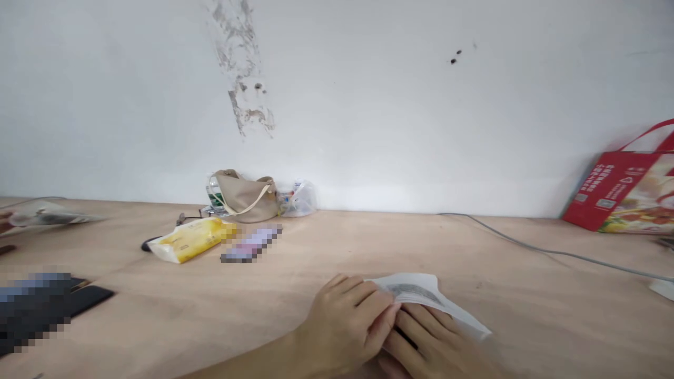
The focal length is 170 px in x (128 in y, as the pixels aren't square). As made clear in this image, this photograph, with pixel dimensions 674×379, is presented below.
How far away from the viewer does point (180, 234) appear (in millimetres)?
407

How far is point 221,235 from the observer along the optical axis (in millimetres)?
461

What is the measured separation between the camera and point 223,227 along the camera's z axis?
1.573 feet

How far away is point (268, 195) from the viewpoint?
0.56m

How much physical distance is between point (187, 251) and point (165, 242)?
58 mm

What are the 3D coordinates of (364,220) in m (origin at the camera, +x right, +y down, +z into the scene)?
(0.071, 0.144, 0.587)

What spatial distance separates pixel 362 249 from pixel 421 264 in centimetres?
13.6

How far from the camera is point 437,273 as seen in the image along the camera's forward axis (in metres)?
0.34

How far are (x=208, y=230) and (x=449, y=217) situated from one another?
0.75 meters

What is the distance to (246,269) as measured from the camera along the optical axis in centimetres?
35.9

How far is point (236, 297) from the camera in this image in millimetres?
289

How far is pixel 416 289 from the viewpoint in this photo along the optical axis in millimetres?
214

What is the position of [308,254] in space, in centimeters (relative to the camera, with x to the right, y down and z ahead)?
(-8.7, 20.8, 39.7)

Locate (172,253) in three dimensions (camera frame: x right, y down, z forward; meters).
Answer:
(-0.389, 0.192, 0.375)

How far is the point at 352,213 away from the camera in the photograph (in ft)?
2.16
